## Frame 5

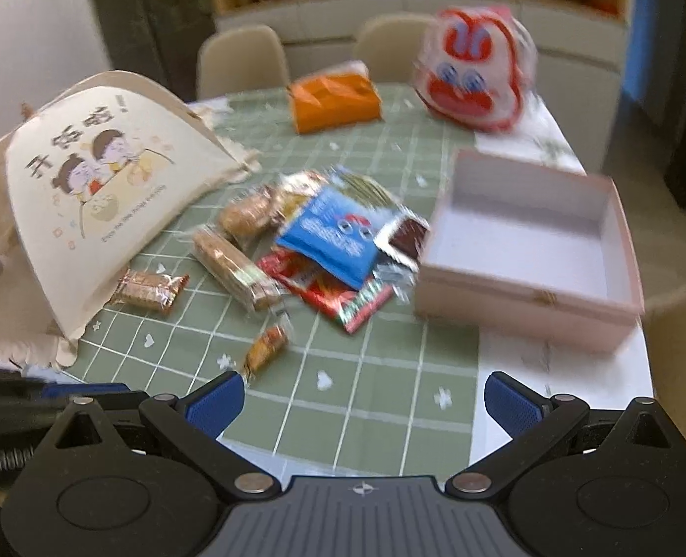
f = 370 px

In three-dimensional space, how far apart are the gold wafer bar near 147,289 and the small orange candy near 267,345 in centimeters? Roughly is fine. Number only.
17

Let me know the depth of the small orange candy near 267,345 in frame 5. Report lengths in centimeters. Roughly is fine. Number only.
31

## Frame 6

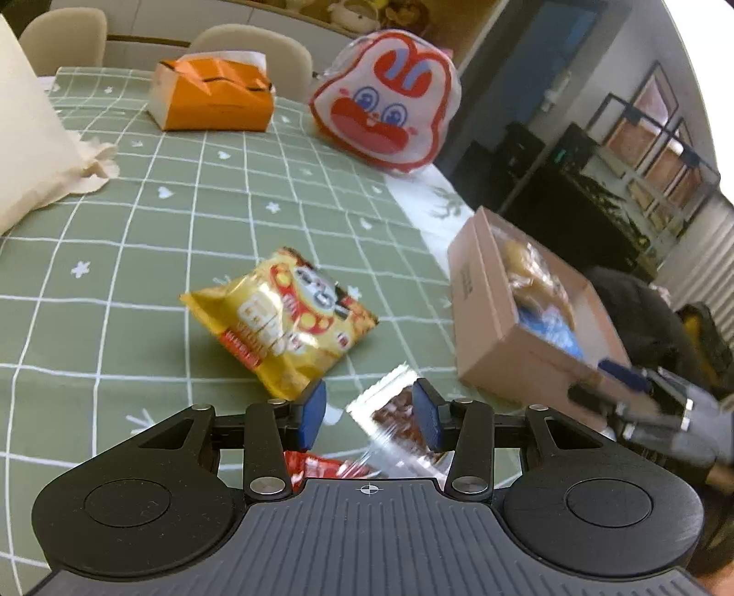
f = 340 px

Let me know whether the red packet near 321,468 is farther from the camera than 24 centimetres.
No.

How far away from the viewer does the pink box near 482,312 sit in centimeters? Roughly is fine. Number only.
25

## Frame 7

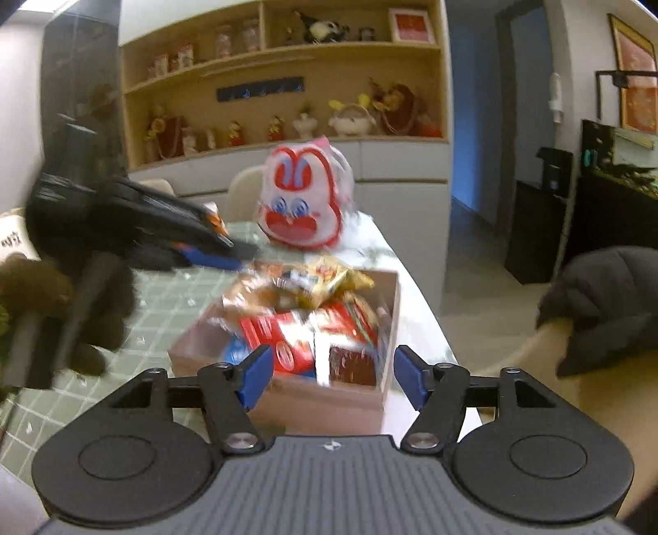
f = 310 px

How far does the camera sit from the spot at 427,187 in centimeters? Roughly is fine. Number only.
133

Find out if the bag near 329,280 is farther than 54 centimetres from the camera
No.

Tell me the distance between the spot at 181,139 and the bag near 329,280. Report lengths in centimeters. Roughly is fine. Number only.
158

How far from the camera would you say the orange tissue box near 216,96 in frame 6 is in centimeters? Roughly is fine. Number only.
31

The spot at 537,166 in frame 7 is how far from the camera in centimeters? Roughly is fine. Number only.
200

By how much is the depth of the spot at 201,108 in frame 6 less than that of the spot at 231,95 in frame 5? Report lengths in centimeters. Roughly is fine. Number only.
44

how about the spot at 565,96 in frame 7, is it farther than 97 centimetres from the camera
Yes.

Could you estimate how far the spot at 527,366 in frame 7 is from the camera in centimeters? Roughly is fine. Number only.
48

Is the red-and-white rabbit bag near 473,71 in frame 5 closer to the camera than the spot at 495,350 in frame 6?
No.

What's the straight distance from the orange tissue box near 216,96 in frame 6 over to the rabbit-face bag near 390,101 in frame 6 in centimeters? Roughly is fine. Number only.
24

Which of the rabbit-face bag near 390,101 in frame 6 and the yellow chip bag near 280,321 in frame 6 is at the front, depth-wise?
yellow chip bag

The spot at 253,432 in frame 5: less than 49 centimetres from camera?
Yes.

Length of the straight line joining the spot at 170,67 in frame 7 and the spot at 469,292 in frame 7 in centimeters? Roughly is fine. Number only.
232

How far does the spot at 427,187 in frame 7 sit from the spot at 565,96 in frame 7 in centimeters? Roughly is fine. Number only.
138

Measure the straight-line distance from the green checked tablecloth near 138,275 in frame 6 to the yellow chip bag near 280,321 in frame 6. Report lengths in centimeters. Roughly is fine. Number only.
10

